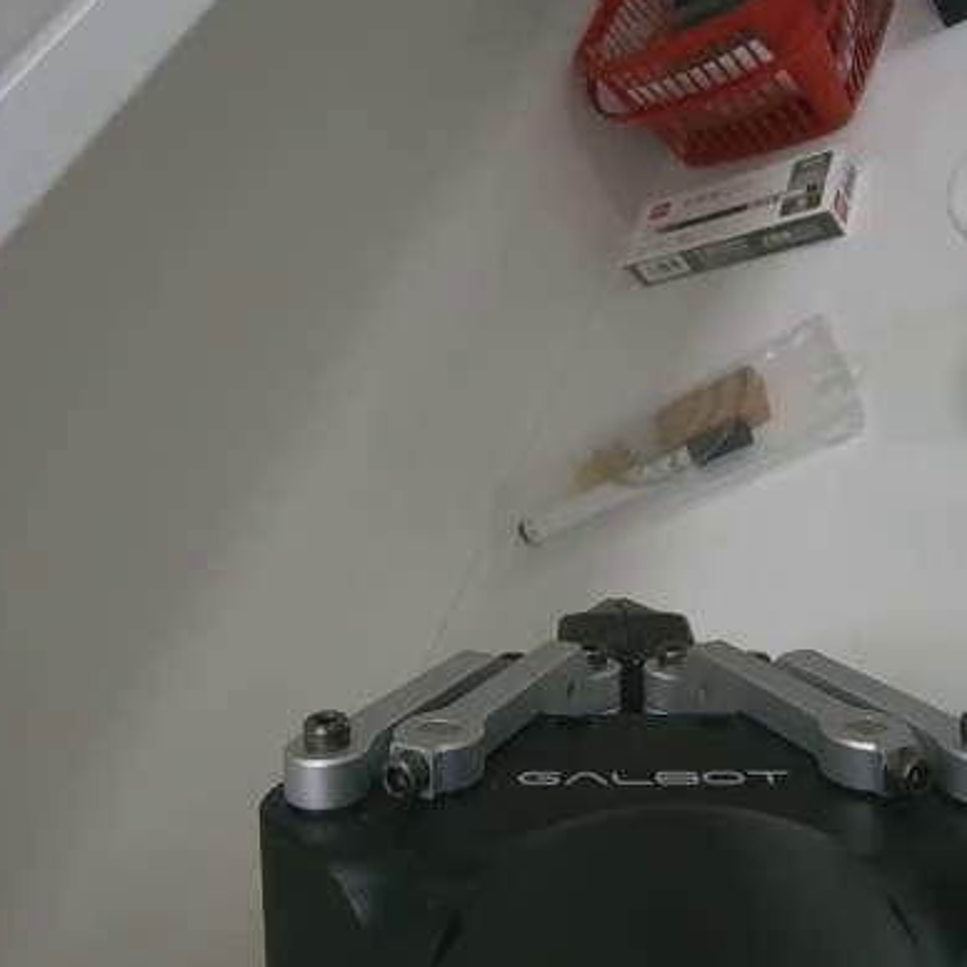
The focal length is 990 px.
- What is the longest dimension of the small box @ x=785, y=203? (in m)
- 0.148 m
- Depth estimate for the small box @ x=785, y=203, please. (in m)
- 0.581 m
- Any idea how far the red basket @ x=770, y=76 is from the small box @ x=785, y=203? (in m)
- 0.084 m
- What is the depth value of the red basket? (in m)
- 0.600 m
